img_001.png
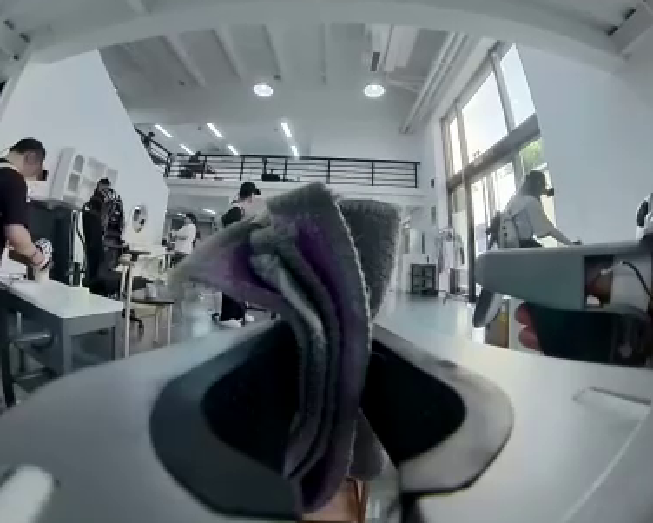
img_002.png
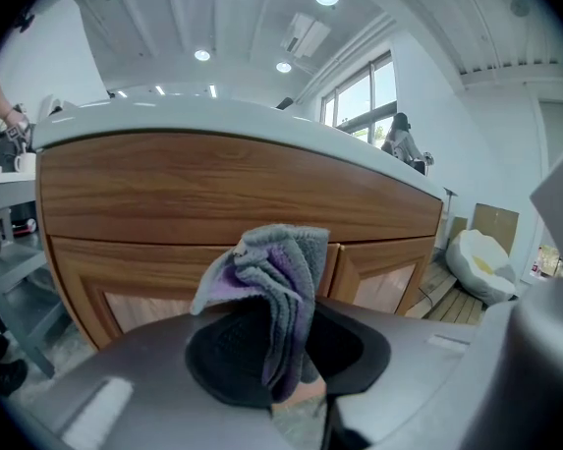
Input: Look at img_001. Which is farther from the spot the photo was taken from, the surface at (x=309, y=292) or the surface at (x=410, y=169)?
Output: My answer is the surface at (x=410, y=169).
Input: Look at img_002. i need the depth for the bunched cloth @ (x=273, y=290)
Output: 8 centimeters or so.
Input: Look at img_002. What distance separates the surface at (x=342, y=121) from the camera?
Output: The surface at (x=342, y=121) sits about 407 centimeters away.
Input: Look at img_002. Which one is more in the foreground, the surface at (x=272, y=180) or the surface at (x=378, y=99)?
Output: That's the surface at (x=272, y=180).
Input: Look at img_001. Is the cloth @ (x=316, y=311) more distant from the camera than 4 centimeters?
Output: yes
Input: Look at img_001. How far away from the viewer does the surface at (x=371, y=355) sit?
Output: I'd estimate 9 centimeters.
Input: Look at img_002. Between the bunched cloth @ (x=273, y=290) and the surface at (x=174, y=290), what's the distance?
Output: I'd say 8 centimeters.
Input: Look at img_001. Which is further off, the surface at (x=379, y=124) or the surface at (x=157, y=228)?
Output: The surface at (x=379, y=124), by depth.
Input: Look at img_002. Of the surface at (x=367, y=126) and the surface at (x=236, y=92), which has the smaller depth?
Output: The surface at (x=367, y=126) is the nearer one.
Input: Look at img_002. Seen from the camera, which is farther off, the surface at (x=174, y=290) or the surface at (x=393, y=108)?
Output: Probably the surface at (x=393, y=108).
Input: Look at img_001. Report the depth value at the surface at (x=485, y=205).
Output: The camera is 451 centimeters from the surface at (x=485, y=205).
